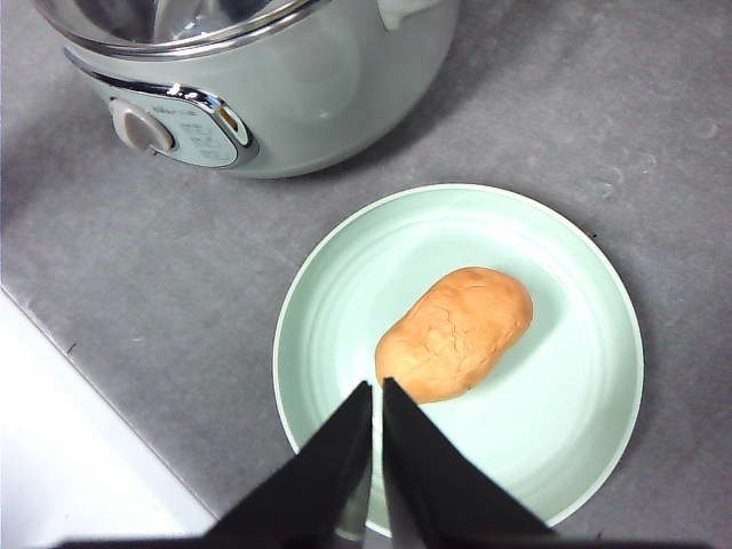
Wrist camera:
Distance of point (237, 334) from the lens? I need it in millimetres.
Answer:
About 342mm
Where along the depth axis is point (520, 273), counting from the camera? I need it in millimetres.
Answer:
About 310mm
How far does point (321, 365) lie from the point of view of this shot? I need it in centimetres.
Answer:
About 31.3cm
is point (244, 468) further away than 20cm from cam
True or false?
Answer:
True
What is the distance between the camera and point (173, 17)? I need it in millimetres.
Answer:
About 383mm
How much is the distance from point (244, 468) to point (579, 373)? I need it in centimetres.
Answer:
About 20.3cm
